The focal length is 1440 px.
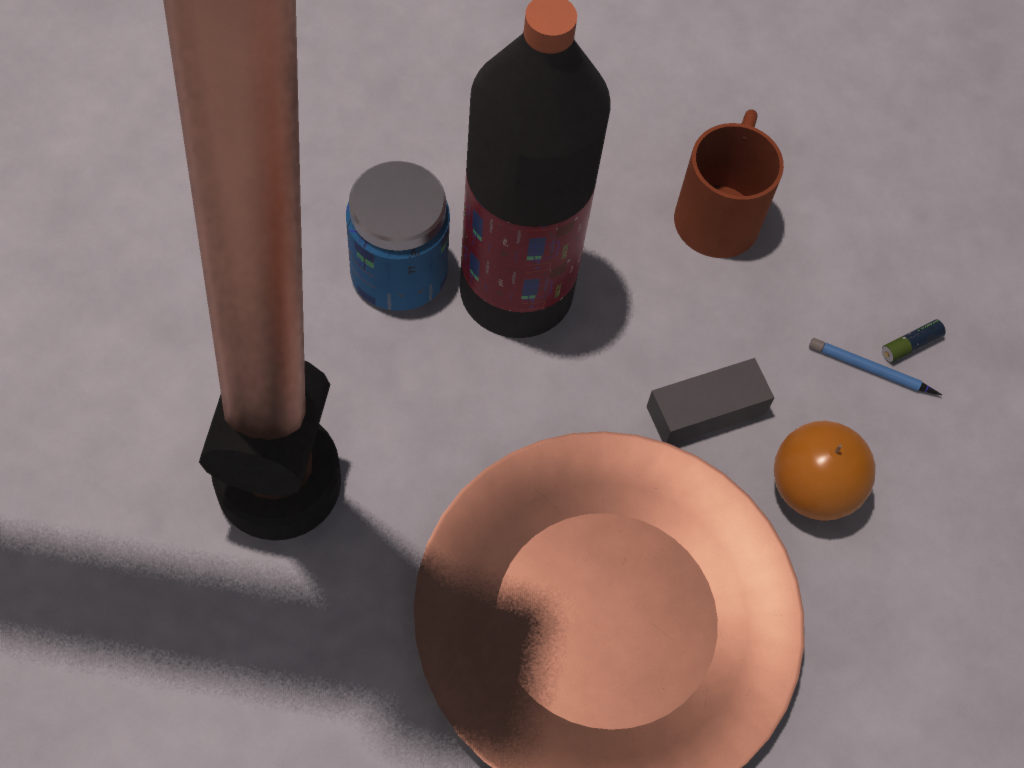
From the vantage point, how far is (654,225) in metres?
1.137

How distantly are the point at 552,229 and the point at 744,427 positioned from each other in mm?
226

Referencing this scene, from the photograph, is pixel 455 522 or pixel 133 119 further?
pixel 133 119

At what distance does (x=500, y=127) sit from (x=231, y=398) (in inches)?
9.06

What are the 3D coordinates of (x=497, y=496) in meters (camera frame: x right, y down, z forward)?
(-0.010, 0.079, 1.009)

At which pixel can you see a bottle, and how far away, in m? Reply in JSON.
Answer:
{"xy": [531, 174], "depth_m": 0.893}

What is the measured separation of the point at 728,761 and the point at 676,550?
0.500 feet

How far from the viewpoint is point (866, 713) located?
97.2 cm

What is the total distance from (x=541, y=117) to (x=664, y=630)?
0.362 meters

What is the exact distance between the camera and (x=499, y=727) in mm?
938

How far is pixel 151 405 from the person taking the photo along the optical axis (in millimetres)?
1041

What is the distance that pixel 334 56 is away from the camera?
1.192m

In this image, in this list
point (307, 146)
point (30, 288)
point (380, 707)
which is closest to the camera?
point (380, 707)

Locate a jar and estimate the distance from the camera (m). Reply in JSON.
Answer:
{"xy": [398, 235], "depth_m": 1.001}

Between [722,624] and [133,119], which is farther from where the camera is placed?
[133,119]

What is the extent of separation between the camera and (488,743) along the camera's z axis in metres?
0.929

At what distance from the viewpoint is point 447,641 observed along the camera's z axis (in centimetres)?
96.1

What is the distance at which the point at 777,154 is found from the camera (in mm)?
1074

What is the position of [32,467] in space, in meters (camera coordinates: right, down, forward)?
(-0.339, 0.059, 1.014)
